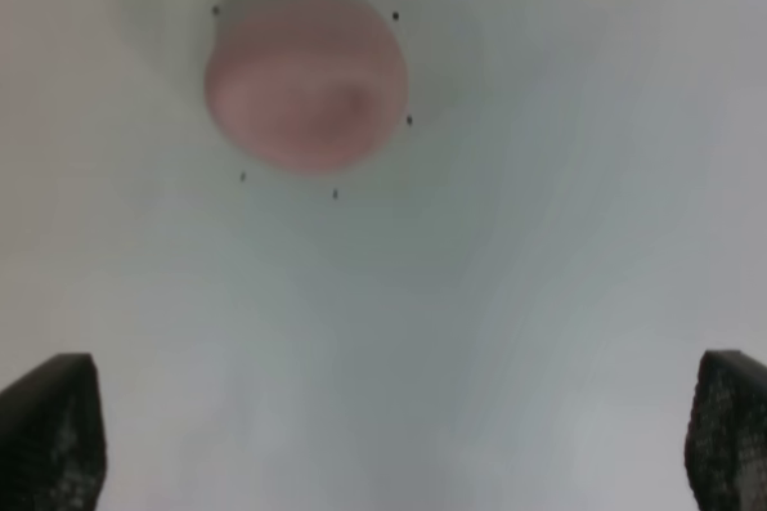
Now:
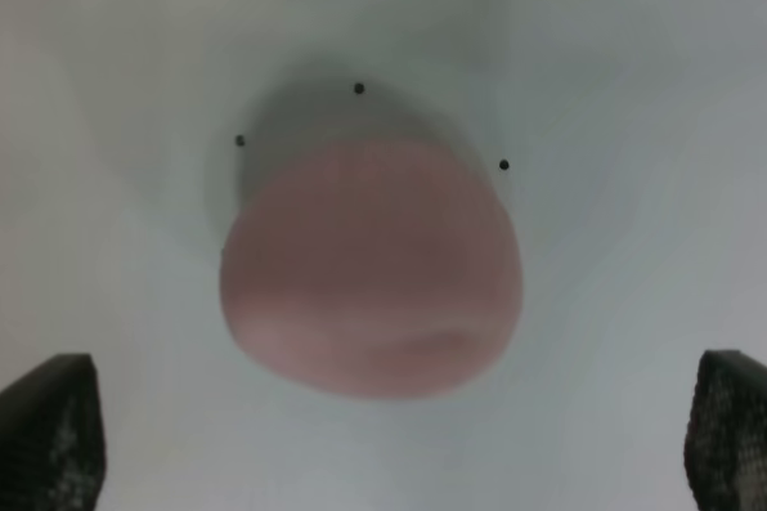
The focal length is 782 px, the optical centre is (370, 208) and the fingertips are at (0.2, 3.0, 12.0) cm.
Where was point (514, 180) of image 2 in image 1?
[403, 26]
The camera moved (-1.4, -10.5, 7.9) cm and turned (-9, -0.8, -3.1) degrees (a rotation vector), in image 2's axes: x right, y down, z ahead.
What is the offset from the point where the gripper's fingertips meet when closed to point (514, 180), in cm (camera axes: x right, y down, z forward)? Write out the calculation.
Same point in image 1: (403, 26)
Lens distortion: small
Corrected for the turn = (403, 26) rotated by (9, 0.8, 3.1) degrees = (430, -107)
Disparity in y = -107 − 180 = -287 px
Pixels from centre = -107 − 208 = -315 px
Depth = (focal length × move down − pixels from centre × move ahead) ÷ disparity = (782 × (-10.5) − (-315) × 7.9) ÷ (-287) = (-8211 − (-2488.5)) ÷ (-287) = -5722.5 ÷ (-287) = 19.9 cm
Right of the camera = (x − centre x) × depth ÷ focal length = (514 − 370) × 19.9 ÷ 782 = 3.7 cm
Down from the camera = (y − centre y) × depth ÷ focal length = (180 − 208) × 19.9 ÷ 782 = -0.7 cm
Offset = (right, down, depth) − fingertips = (3.7, -0.7, 19.9) − (0.2, 3.0, 12.0) = (3.5, -3.7, 7.9) cm
Is that point where the fingertips would close? no
